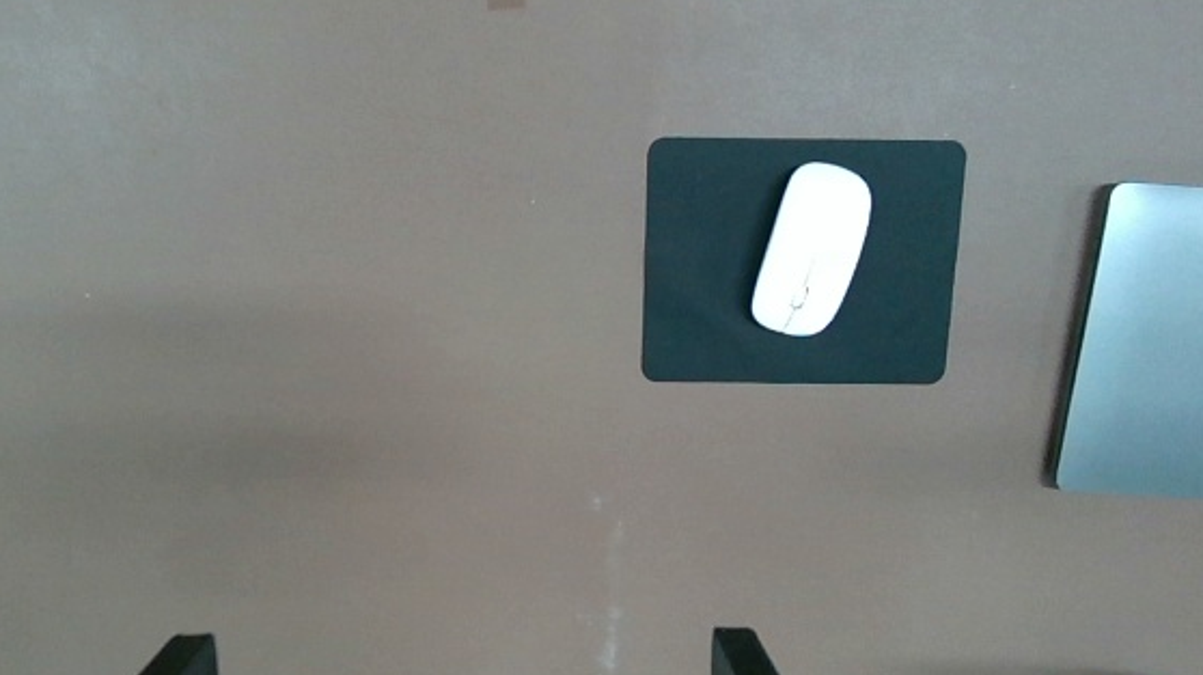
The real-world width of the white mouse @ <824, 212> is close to 59 mm.
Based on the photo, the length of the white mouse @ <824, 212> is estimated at 111 mm.
